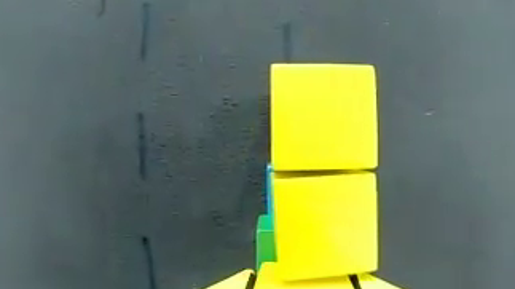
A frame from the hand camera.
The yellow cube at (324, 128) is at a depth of 9.4 cm.
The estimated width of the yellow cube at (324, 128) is 3.0 cm.
